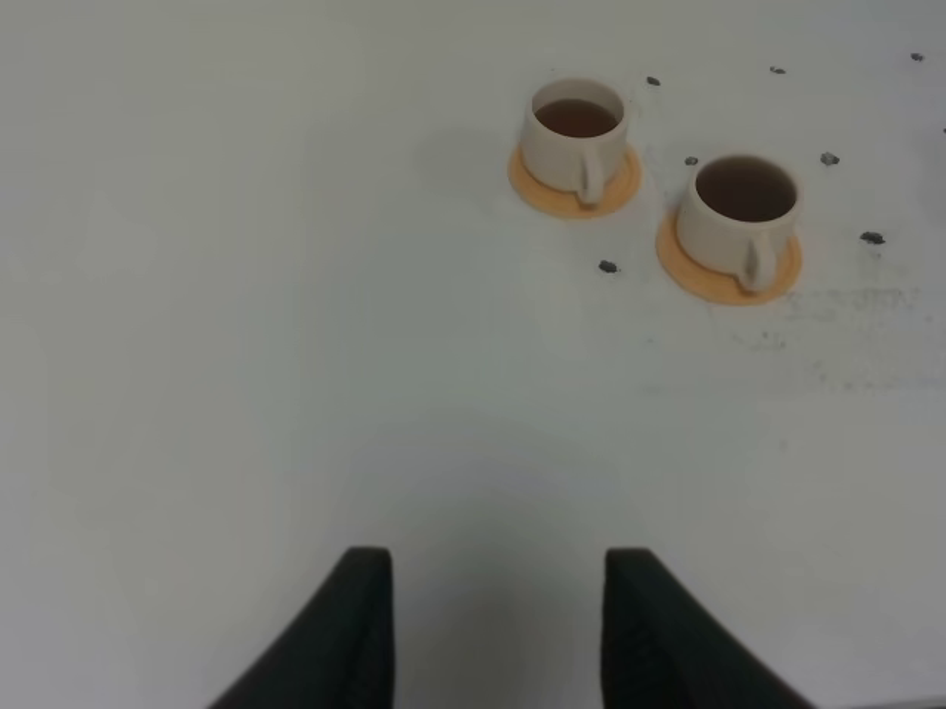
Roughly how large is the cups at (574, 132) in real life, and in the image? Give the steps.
True span ≈ 6.5 cm
Edge pixels: (548, 185), (600, 83)
Span in pixels = √((600 − 548)² + (185 − 83)²) = 114 px
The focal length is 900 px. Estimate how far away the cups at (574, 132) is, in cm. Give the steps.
Distance from the camera = focal length × true span / span in pixels = 900 × 6.5 / 114 = 51.3 cm
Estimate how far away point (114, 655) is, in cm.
36.4
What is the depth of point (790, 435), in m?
0.425
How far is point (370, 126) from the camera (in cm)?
57.1
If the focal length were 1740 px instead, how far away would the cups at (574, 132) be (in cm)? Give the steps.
Distance from the camera = focal length × true span / span in pixels = 1740 × 6.5 / 114 = 99.2 cm
